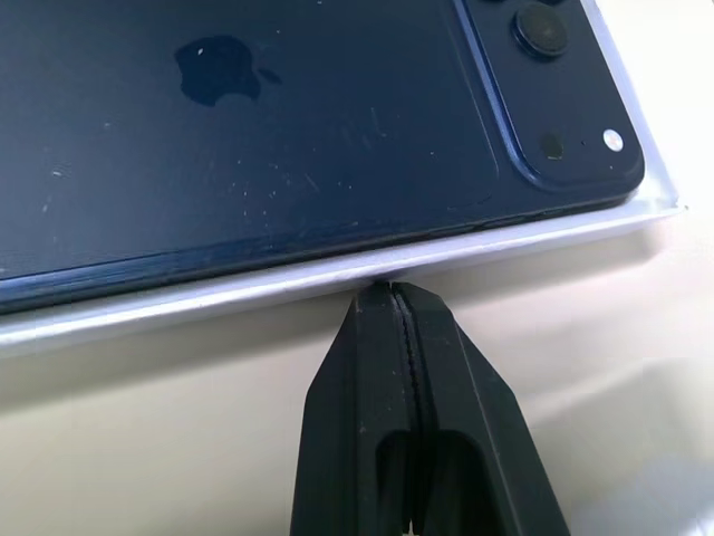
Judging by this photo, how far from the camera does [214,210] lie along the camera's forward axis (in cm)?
7.9

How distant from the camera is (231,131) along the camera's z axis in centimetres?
8.4

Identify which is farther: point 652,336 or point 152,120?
point 652,336

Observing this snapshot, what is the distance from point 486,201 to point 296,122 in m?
0.044

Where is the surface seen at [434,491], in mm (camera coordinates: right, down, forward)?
(12, 32, 61)

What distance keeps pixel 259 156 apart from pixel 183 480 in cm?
6.5

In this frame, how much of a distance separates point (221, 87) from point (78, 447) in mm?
75

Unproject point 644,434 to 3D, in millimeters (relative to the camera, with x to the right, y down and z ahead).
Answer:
(78, 44, 115)

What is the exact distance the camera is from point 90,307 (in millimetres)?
74

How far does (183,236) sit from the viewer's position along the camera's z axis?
7.7 cm

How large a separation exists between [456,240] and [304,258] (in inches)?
1.34

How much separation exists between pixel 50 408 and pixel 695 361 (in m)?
0.164

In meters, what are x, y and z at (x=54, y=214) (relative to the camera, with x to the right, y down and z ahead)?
(-0.050, -0.009, 0.073)

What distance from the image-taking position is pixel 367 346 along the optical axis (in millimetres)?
69

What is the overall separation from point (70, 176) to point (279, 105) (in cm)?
4.0

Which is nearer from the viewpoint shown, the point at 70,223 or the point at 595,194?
the point at 70,223

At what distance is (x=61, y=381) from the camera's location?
0.085 m

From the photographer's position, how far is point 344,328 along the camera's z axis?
0.078 metres

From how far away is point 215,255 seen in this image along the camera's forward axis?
0.253 feet

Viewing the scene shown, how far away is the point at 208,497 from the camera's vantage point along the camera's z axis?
0.085 m

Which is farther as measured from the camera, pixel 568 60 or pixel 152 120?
pixel 568 60
